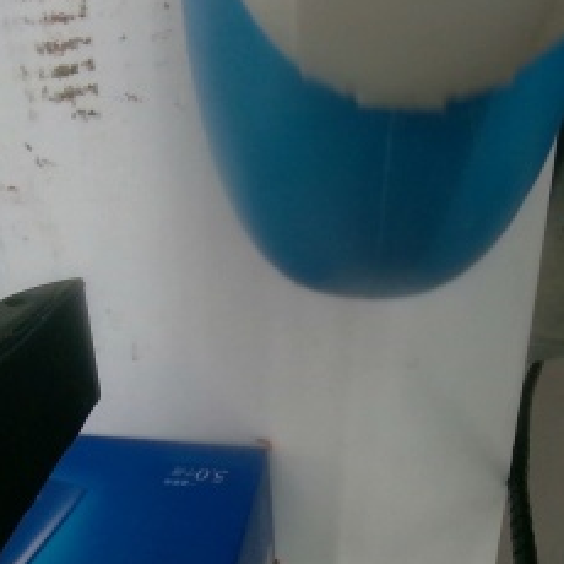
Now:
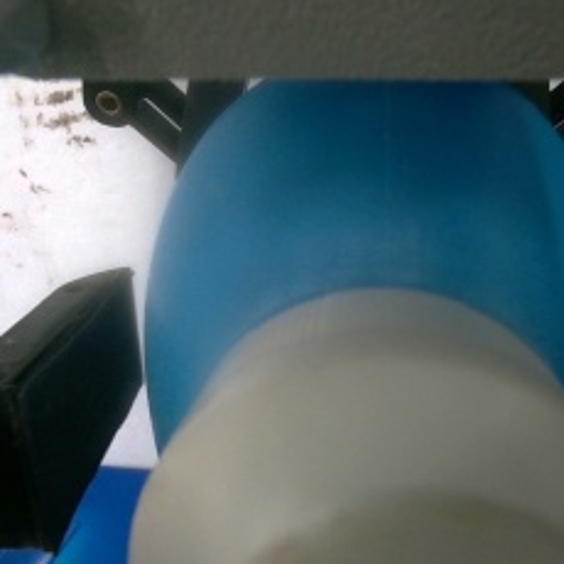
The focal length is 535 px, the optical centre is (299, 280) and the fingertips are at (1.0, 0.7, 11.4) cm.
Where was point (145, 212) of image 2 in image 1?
[150, 185]
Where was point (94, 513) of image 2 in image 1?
[96, 479]
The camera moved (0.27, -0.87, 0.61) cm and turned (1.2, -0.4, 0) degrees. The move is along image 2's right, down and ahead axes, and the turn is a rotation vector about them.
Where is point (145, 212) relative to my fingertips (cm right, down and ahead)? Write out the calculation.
Same point in image 1: (150, 185)
Lens distortion: small
Without the rotation = (150, 185) rotated by (-1.2, 0.4, 0) degrees = (155, 197)
Parallax in y = 197 - 212 = -15 px
Pixels from centre = 197 - 280 = -83 px
Depth = (focal length × move down - pixels from centre × move ahead) / parallax = (535 × (-0.87) - (-83) × 0.61) / (-15) = (-465.45 - (-50.63)) / (-15) = -414.82 / (-15) = 27.7 cm
Right of the camera = (x - centre x) × depth / focal length = (145 - 299) × 27.7 / 535 = -8.0 cm
Down from the camera = (y - centre y) × depth / focal length = (212 - 280) × 27.7 / 535 = -3.5 cm
From the fingertips = (right, down, depth) - fingertips = (-8.0, -3.5, 27.7) - (1.0, 0.7, 11.4) = (-9.0, -4.2, 16.3) cm
If I closed now, would that point be between the fingertips? no
